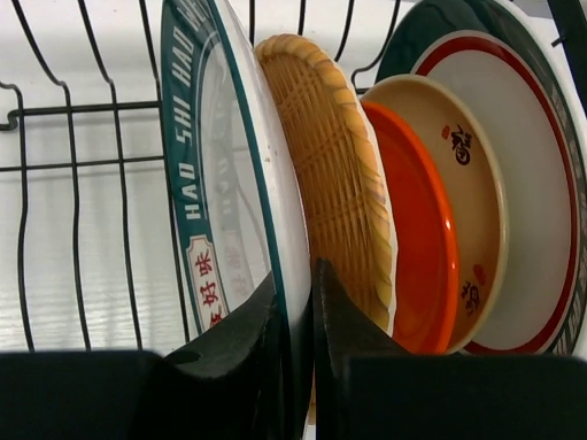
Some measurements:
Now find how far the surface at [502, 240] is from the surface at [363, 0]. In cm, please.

26.4 centimetres.

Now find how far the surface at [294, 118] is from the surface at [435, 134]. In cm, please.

7.0 centimetres.

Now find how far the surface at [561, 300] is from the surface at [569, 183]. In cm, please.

4.1 centimetres.

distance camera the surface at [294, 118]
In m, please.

0.190 metres.

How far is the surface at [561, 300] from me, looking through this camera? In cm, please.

15.0 centimetres.

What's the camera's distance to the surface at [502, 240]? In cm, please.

17.5 centimetres.

